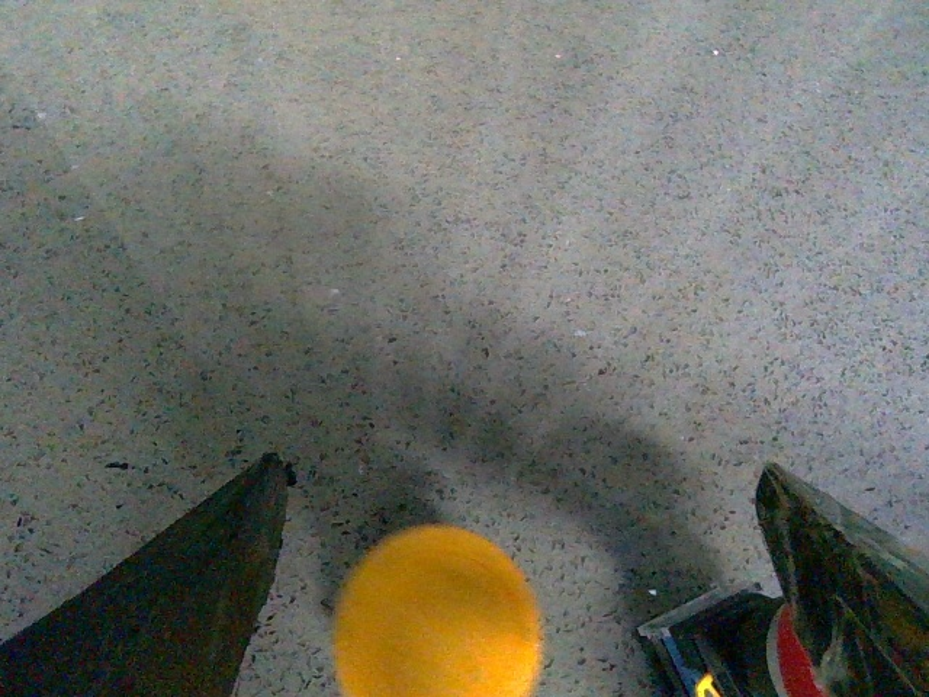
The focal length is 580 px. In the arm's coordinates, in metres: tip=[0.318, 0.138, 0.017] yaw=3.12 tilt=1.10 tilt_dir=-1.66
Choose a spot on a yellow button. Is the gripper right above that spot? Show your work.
Yellow button: pixel (437, 610)
Going straight down, the gripper lands at: (448, 579)
Error right in the picture ≈ -0.011 m
Error up in the picture ≈ -0.020 m
Picture right, in the arm's axes = (cos(yaw), sin(yaw)) = (cos(3.12), sin(3.12)) = (-1.000, 0.022)
Picture up, in the arm's axes = (-sin(yaw), cos(yaw)) = (-0.022, -1.000)
Move = error right × picture right + error up × picture up = -0.011 × (-1.000, 0.022) + (-0.020) × (-0.022, -1.000) = (0.011, 0.020) m
Target = tip + move = (0.318, 0.138) + (0.011, 0.020) = (0.329, 0.158) m
Length of the move = √(0.011² + 0.020²) = 0.023 m
Lined up (within 0.02 m)? 0.023 ≥ 0.02, so no
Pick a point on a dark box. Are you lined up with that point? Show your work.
Dark box: pixel (720, 646)
Going straight down, the gripper lands at: (448, 579)
Error right in the picture ≈ 0.063 m
Error up in the picture ≈ -0.021 m
Picture right, in the arm's axes = (cos(yaw), sin(yaw)) = (cos(3.12), sin(3.12)) = (-1.000, 0.022)
Picture up, in the arm's axes = (-sin(yaw), cos(yaw)) = (-0.022, -1.000)
Move = error right × picture right + error up × picture up = 0.063 × (-1.000, 0.022) + (-0.021) × (-0.022, -1.000) = (-0.063, 0.022) m
Target = tip + move = (0.318, 0.138) + (-0.063, 0.022) = (0.255, 0.160) m
Length of the move = √((-0.063)² + 0.022²) = 0.067 m
Lined up (within 0.02 m)? 0.067 ≥ 0.02, so no
